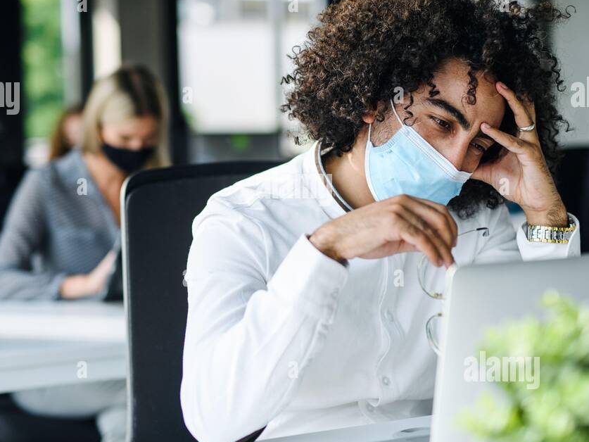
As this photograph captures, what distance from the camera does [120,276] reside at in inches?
108

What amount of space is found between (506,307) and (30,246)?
89.5 inches

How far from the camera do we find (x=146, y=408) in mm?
1786

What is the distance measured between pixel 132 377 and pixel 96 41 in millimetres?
9034

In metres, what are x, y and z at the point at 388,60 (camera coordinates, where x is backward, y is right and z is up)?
(-1.60, 0.16, 0.27)

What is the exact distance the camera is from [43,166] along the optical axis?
315 cm

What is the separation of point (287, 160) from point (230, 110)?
9.58 metres

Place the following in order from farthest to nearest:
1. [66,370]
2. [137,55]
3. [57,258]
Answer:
1. [137,55]
2. [57,258]
3. [66,370]

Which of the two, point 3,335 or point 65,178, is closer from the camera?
point 3,335

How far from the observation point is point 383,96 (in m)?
1.63

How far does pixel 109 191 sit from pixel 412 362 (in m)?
1.78

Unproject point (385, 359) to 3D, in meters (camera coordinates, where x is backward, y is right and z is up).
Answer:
(-1.57, 0.15, -0.22)

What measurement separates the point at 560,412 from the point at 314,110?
3.41 feet

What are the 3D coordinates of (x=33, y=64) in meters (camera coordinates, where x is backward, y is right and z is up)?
(-10.12, -2.73, 1.64)

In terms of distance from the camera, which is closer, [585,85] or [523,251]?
[523,251]

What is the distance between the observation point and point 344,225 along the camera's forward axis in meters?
1.30

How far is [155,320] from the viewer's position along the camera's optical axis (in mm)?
1778

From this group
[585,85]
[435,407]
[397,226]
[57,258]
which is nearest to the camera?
[435,407]

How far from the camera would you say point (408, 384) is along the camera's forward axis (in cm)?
159

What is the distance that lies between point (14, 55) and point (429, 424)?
9145 mm

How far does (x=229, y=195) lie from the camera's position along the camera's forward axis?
1.61 metres

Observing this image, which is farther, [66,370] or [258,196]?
[66,370]

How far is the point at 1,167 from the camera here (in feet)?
24.7
